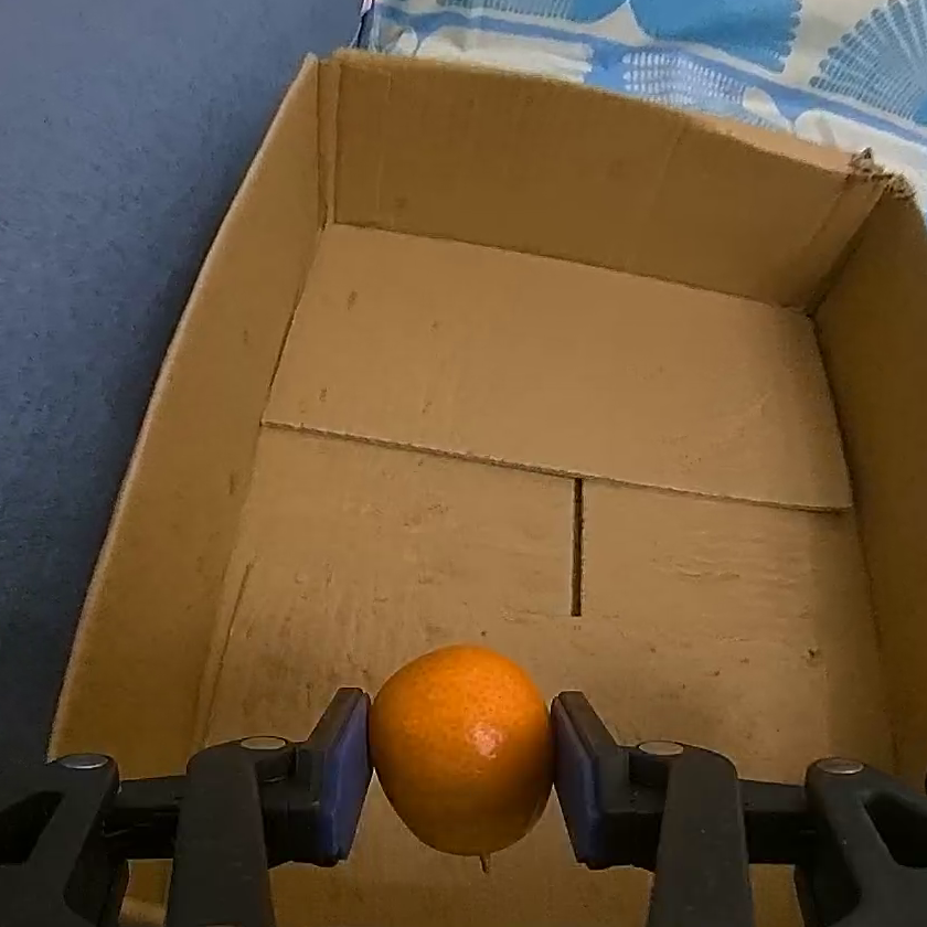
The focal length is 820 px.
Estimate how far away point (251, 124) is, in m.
0.327
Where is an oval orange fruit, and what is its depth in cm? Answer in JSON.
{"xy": [461, 722], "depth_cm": 13.1}
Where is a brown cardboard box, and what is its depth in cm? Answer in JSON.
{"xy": [627, 393], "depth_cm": 36.2}
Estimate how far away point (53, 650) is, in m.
0.224
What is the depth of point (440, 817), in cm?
13.0
